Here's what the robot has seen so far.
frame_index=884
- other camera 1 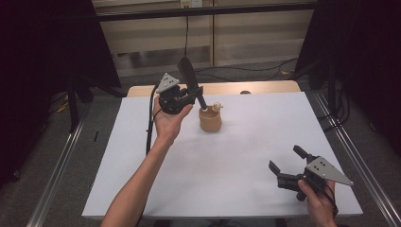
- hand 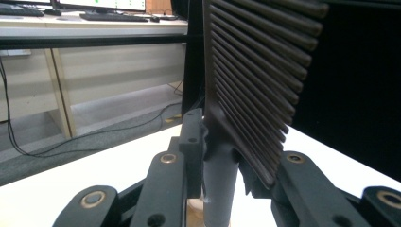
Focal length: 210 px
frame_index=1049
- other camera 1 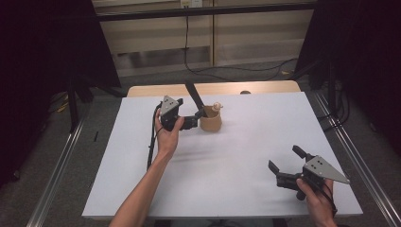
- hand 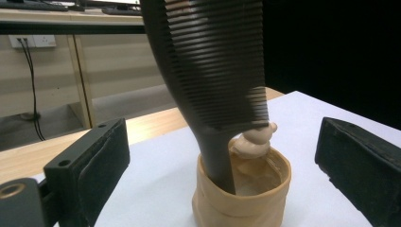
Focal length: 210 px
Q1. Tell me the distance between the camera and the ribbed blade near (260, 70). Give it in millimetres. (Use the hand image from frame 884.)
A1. 58 mm

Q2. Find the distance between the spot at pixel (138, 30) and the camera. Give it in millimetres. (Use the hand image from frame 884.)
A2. 1301 mm

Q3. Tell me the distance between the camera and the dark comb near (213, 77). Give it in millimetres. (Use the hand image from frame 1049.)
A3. 93 mm

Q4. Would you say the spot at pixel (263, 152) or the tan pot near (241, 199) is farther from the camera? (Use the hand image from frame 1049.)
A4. The spot at pixel (263, 152)

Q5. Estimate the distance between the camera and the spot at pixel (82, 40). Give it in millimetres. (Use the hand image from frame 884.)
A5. 821 mm

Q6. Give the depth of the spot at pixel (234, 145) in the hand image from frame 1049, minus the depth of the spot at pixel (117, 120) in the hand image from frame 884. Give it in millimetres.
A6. -1403 mm

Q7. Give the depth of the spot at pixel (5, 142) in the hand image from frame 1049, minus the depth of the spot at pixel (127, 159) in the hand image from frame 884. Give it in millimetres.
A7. 819 mm

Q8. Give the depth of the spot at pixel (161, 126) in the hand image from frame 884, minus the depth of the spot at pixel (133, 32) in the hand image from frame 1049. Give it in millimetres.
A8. 741 mm

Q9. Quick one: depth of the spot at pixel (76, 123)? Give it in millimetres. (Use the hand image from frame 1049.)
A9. 1465 mm

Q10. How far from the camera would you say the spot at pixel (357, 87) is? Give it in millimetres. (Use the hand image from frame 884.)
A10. 830 mm

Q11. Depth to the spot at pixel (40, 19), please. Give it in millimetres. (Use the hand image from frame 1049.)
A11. 906 mm

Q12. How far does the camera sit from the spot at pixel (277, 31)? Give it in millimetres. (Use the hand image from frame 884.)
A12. 49 mm

